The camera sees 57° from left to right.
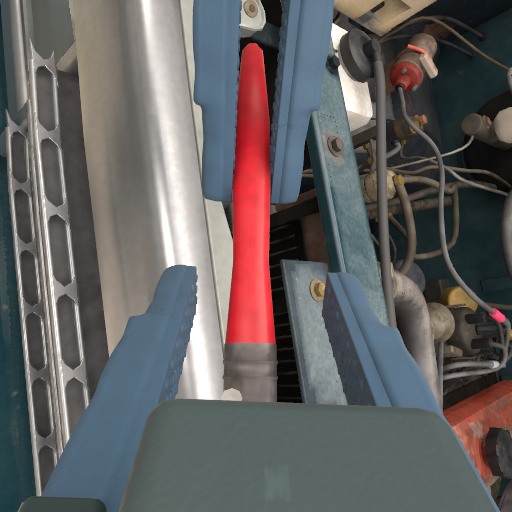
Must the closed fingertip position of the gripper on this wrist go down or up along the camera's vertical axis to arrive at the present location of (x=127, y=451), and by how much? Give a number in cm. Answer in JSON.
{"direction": "down", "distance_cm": 2.3}

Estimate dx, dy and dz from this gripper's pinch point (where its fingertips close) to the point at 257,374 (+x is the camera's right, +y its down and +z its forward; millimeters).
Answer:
(-1, 27, -13)

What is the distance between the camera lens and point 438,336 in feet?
2.310

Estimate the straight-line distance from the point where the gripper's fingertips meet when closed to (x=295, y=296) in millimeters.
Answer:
159

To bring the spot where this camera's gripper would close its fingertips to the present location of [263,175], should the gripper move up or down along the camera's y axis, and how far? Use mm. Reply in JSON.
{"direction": "up", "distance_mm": 42}

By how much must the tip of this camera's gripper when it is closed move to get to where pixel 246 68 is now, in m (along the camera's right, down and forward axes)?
(-0.005, -0.088, 0.024)

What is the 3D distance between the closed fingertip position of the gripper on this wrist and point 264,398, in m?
0.037

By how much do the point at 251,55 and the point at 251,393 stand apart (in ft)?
0.437

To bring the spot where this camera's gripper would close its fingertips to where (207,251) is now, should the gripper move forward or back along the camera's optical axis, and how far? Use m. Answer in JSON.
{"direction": "forward", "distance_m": 0.127}

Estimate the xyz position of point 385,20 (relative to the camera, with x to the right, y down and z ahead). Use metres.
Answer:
(0.218, -0.397, 0.798)

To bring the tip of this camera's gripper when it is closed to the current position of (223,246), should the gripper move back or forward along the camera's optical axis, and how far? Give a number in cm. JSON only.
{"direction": "forward", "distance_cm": 13.4}

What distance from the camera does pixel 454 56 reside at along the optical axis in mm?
1115

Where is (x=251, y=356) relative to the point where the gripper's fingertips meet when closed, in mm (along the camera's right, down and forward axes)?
(-3, 21, -11)

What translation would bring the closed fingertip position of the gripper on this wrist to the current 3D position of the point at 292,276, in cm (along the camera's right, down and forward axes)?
(2.4, 0.2, 15.9)

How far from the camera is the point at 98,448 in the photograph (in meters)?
0.083

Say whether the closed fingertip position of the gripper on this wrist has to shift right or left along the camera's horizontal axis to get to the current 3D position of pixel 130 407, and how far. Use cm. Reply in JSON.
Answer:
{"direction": "left", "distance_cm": 2.6}

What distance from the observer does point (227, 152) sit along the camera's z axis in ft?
0.558

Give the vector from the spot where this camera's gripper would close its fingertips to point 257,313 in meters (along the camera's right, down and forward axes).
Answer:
(-0.001, 0.007, -0.008)
